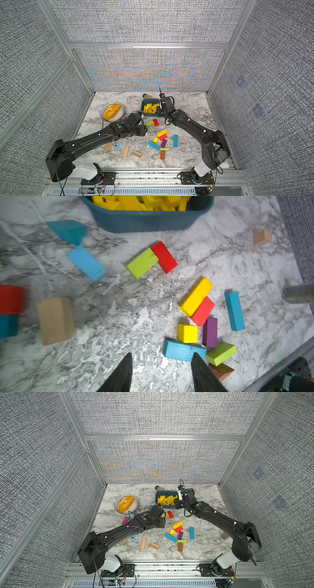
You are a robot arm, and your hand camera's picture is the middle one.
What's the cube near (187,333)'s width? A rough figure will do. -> about 37 mm
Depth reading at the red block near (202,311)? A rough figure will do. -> about 234 mm
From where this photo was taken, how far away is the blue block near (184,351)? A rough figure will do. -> about 214 mm
